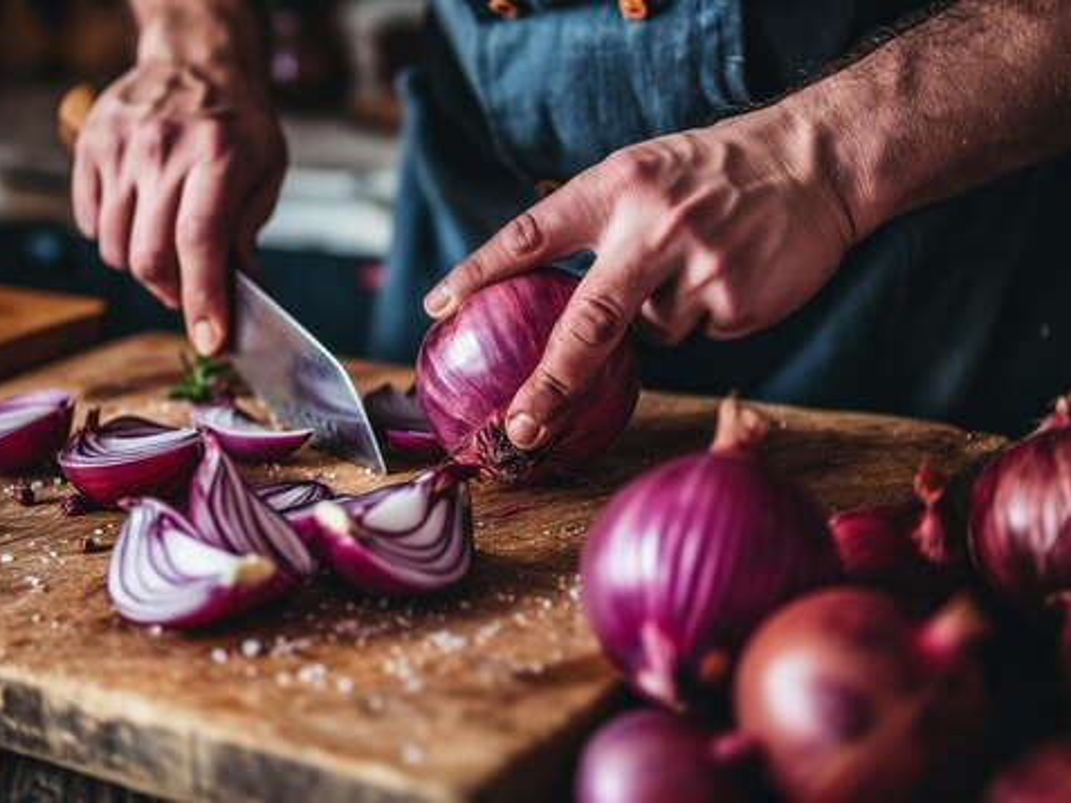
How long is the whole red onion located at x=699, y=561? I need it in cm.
Approx. 8.7 centimeters
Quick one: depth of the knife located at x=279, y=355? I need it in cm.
Approx. 89.0 centimeters
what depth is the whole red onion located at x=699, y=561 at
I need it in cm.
Approx. 58.8 centimeters
